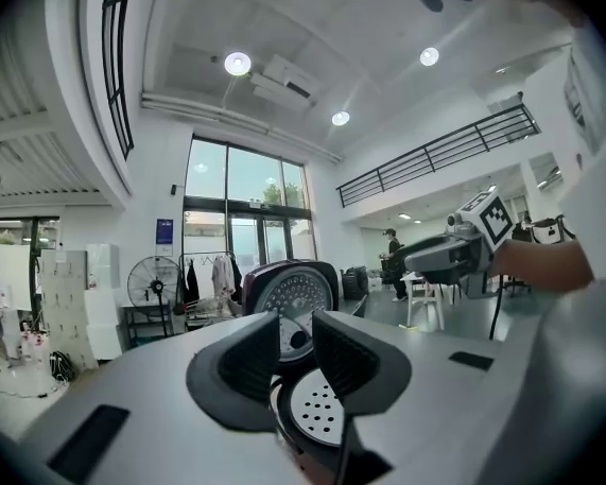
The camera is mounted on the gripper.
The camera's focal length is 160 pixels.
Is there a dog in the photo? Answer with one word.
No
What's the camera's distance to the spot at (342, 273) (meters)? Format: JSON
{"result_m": 4.37}
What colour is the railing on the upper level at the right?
The railing is black.
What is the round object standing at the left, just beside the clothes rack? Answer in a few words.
A large standing fan.
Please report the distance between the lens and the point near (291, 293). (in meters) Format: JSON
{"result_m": 0.36}
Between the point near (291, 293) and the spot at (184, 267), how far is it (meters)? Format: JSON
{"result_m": 2.97}
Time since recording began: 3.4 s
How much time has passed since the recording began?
3.4 seconds have passed since the recording began.
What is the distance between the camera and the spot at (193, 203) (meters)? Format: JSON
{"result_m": 2.81}
